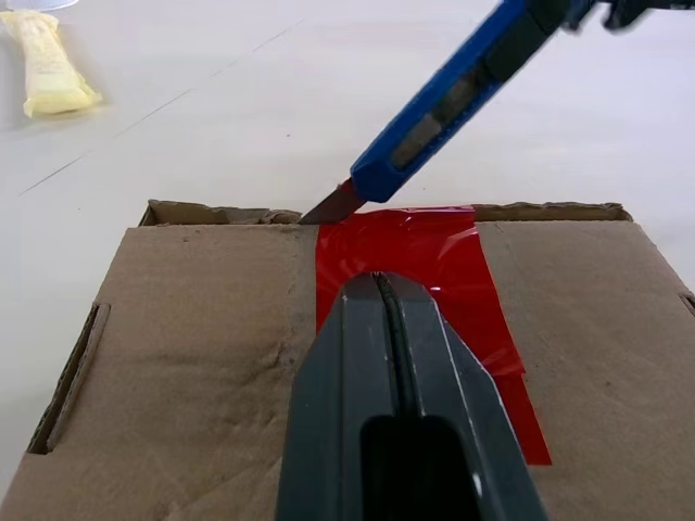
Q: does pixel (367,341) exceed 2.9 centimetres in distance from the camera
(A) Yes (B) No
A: A
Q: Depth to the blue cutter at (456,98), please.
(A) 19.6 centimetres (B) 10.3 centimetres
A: B
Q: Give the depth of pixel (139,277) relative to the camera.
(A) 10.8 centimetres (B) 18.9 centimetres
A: A
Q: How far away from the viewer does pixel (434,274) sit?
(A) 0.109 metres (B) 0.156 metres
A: A
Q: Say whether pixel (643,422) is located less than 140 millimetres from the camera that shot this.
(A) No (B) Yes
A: B
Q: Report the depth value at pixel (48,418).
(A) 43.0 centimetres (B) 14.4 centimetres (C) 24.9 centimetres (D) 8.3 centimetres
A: D
